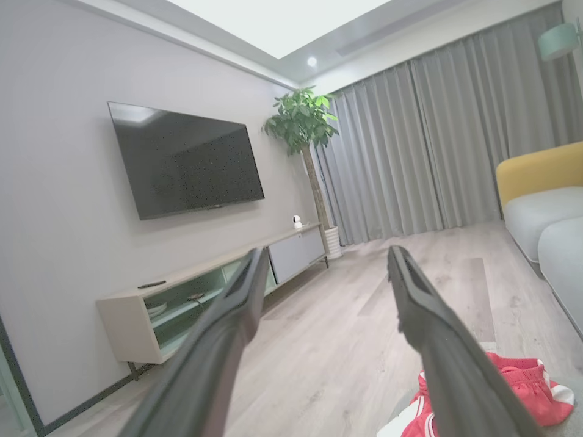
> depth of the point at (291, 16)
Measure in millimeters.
Around 2846 millimeters.
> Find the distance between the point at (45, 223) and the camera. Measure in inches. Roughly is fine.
Maybe 63 inches.
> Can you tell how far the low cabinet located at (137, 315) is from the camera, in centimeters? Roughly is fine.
It's 155 centimeters away.
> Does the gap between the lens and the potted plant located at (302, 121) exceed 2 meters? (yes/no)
Yes
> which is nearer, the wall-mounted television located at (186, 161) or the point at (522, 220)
I'd say the point at (522, 220).
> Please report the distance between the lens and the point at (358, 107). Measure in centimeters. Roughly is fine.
I'd say 388 centimeters.
